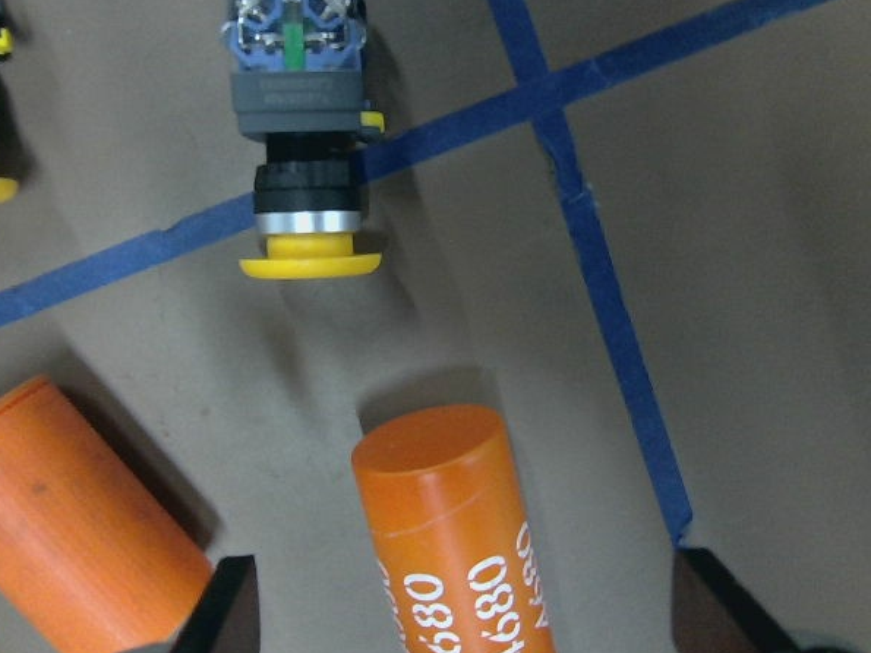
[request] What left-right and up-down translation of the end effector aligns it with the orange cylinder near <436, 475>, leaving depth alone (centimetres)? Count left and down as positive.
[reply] +0.5, -1.5
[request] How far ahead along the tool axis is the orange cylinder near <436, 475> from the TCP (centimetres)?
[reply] 2.3
